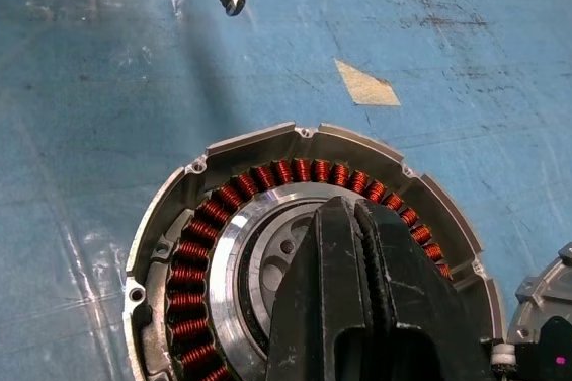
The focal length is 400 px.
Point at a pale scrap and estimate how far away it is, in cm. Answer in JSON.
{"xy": [366, 84], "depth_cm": 18.1}
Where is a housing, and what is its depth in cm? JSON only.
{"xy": [279, 139], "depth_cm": 11.9}
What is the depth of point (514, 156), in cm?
18.6
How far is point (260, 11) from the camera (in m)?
0.184
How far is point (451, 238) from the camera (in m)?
0.121
